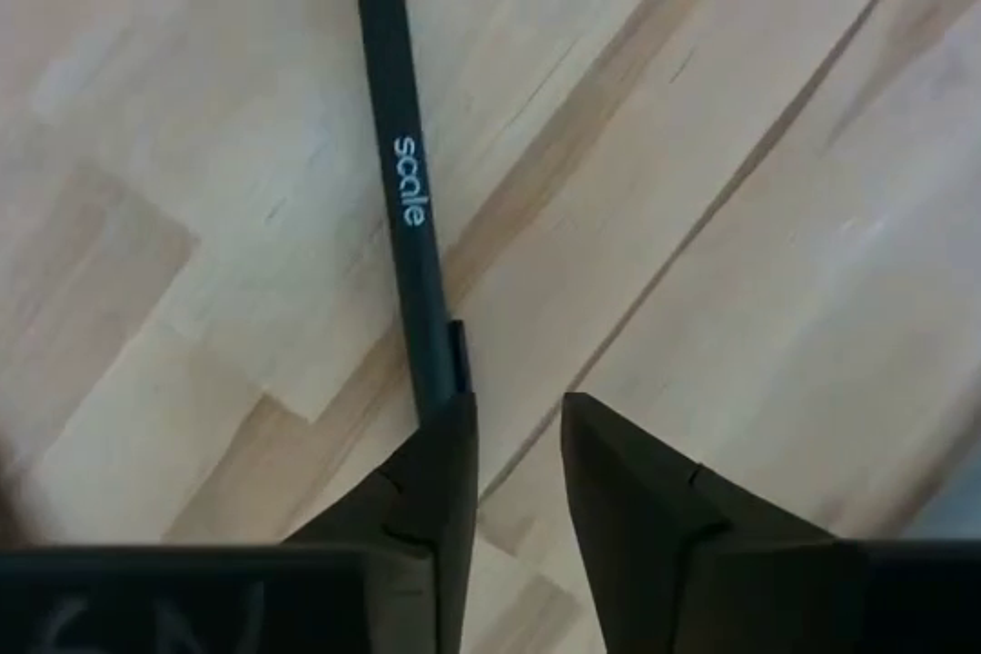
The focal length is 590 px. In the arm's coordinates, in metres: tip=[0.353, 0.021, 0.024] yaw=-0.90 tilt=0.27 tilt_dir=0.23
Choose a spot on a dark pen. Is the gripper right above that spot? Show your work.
Dark pen: pixel (413, 237)
Spot straight below the gripper: (504, 388)
Gap right in the image ≈ -0.021 m
Gap up in the image ≈ 0.035 m
Image right, in the arm's axes = (cos(yaw), sin(yaw)) = (cos(-0.90), sin(-0.90)) = (0.622, -0.783)
Image up, in the arm's axes = (-sin(yaw), cos(yaw)) = (0.783, 0.622)
Move = gap right × image right + gap up × image up = -0.021 × (0.622, -0.783) + 0.035 × (0.783, 0.622) = (0.014, 0.038) m
New position = tip + move = (0.353, 0.021) + (0.014, 0.038) = (0.367, 0.059) m
Distance to move = √(0.014² + 0.038²) = 0.040 m
Lined up (within 0.02 m)? 0.040 ≥ 0.02, so no
